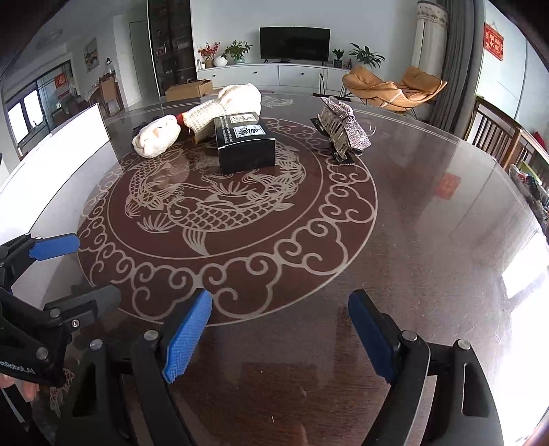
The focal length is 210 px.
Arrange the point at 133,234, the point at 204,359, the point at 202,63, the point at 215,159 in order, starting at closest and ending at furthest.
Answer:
the point at 204,359 < the point at 133,234 < the point at 215,159 < the point at 202,63

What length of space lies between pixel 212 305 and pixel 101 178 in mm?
252

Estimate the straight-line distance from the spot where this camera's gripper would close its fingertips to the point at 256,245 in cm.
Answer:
3.4

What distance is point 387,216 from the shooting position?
0.15 metres

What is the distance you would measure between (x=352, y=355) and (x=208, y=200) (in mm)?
150

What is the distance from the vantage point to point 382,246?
13.5cm

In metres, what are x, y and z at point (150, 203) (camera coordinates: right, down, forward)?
(-0.115, -0.029, 0.165)

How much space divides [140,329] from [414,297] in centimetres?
16.9

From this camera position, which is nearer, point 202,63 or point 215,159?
point 215,159

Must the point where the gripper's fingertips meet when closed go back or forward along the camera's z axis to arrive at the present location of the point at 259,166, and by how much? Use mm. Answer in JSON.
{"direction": "forward", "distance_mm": 61}

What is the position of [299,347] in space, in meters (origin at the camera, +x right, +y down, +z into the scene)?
(0.011, 0.056, 0.096)

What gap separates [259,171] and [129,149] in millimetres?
241

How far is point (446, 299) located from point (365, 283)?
2.58 inches

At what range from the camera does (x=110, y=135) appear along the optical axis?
1.103ft

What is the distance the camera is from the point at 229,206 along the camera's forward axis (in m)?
0.16

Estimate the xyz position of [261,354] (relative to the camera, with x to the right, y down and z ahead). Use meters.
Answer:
(-0.008, 0.059, 0.094)

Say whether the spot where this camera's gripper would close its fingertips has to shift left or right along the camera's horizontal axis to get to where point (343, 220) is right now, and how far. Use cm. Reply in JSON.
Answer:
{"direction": "right", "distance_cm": 4.7}

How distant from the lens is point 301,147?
22.0cm

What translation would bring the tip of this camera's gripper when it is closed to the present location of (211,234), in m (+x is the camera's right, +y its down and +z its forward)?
(-0.047, -0.038, 0.013)

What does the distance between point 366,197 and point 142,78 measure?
5.02m

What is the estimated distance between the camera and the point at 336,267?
125mm

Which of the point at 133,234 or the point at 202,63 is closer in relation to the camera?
the point at 133,234

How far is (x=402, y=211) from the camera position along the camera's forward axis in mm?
157

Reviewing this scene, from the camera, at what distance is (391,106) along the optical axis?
1.26 metres

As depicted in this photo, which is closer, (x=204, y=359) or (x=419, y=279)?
(x=204, y=359)

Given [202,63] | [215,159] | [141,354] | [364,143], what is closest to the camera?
[141,354]

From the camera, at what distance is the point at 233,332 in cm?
10.1
